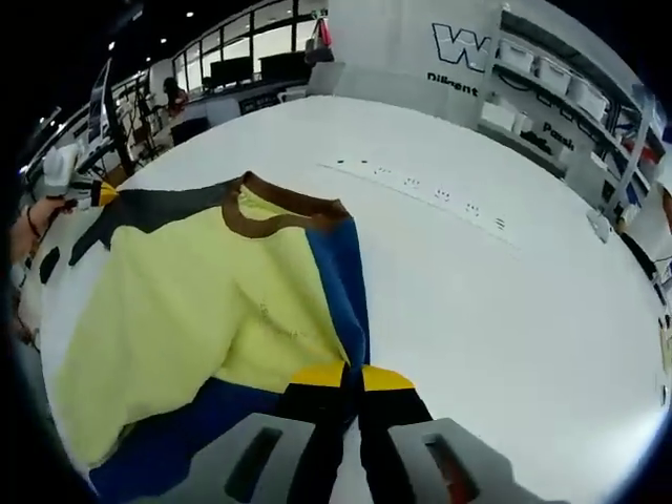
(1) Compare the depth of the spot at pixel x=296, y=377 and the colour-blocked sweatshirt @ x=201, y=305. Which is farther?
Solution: colour-blocked sweatshirt @ x=201, y=305
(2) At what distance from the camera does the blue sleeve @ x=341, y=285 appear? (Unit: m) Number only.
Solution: 0.13
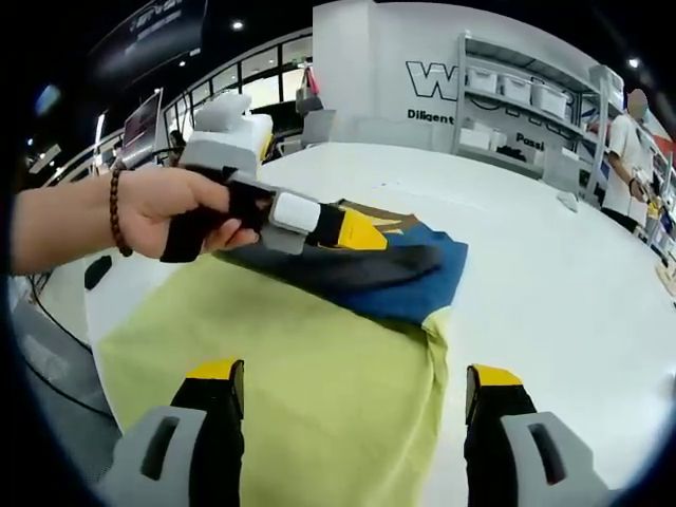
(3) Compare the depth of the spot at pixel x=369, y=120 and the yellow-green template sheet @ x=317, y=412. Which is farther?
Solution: spot at pixel x=369, y=120
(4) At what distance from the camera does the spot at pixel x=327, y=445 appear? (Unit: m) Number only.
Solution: 0.11
